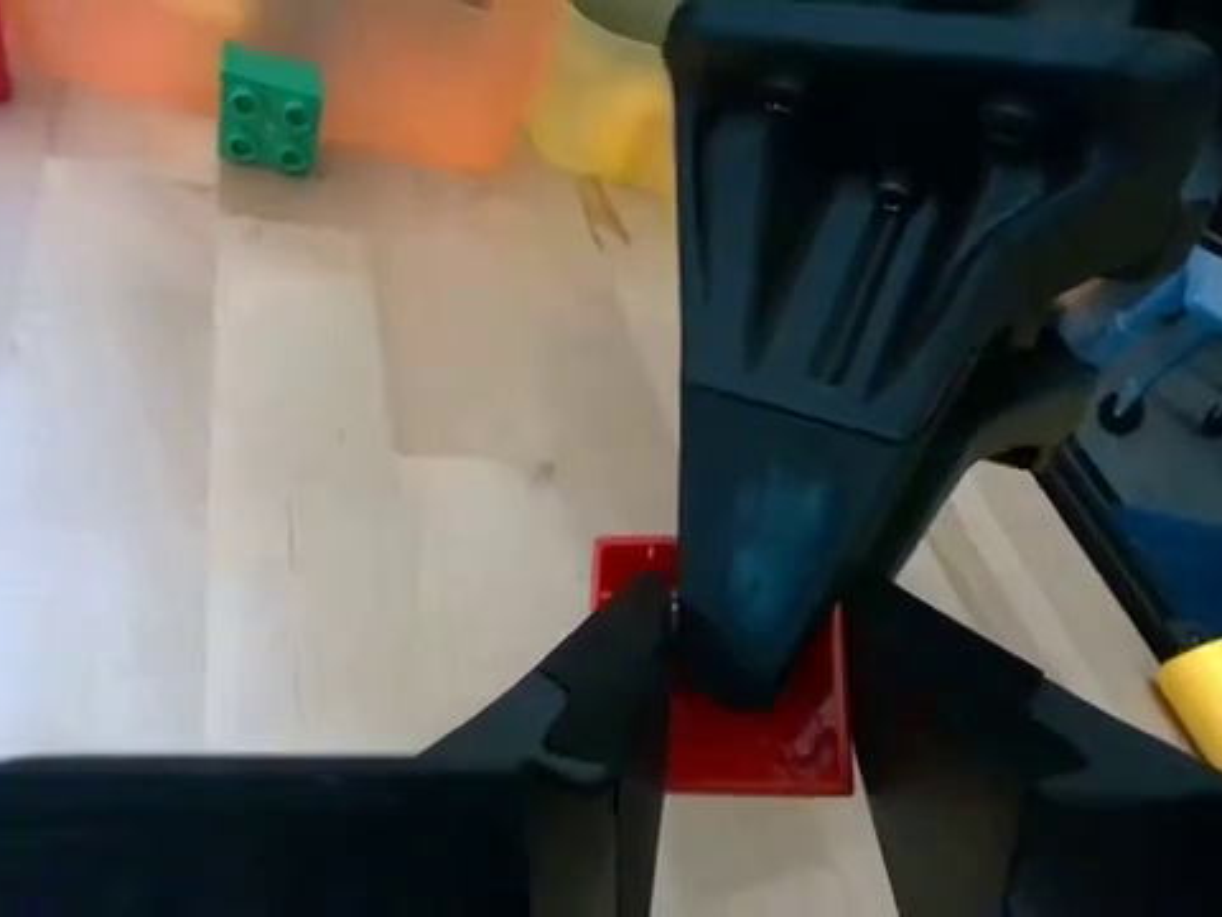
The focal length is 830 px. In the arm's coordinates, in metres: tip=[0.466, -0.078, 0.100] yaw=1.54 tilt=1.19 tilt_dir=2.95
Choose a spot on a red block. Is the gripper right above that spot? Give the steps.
Red block: at (726, 719)
Where the gripper would land: (735, 610)
Offset right in the image ~ -0.002 m
Offset up in the image ~ -0.017 m
Image right, in the arm's axes = (cos(yaw), sin(yaw)) = (cos(1.54), sin(1.54)) = (0.031, 1.000)
Image up, in the arm's axes = (-sin(yaw), cos(yaw)) = (-1.000, 0.031)
Move = offset right * image right + offset up * image up = -0.002 * (0.031, 1.000) + (-0.017) * (-1.000, 0.031) = (0.017, -0.003) m
New position = tip + move = (0.466, -0.078) + (0.017, -0.003) = (0.483, -0.081) m
Distance to move = sqrt(0.017**2 + (-0.003)**2) = 0.017 m
Lined up (within 0.02 m)? 0.017 < 0.02, so yes
